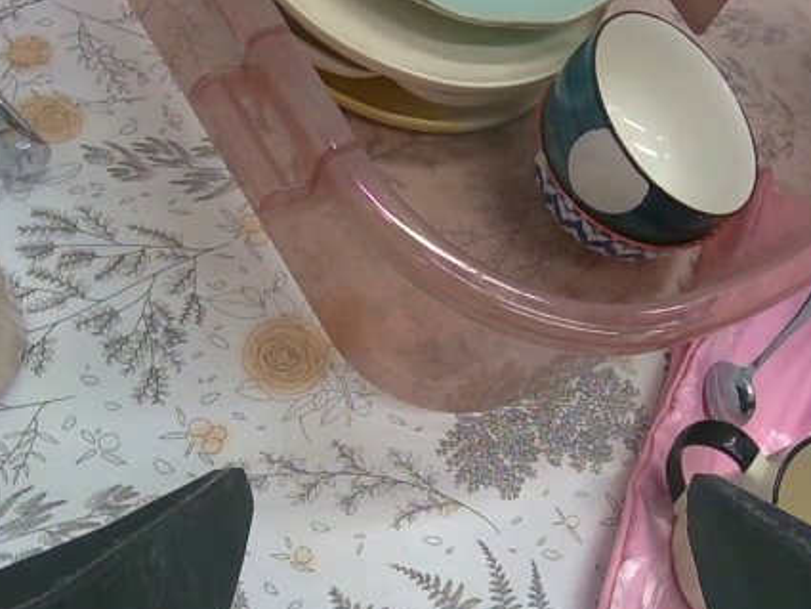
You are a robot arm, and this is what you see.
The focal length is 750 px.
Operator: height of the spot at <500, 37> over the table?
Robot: 3 inches
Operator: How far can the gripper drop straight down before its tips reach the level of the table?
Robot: 8 inches
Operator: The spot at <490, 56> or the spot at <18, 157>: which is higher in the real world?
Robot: the spot at <490, 56>
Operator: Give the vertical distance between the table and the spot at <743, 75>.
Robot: 3 inches
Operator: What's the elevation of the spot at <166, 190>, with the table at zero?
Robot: 0 inches
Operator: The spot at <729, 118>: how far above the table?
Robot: 3 inches
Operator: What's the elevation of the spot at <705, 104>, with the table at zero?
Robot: 3 inches
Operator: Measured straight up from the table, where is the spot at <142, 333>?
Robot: 0 inches
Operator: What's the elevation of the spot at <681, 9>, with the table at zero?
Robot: 2 inches
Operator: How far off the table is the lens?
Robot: 13 inches
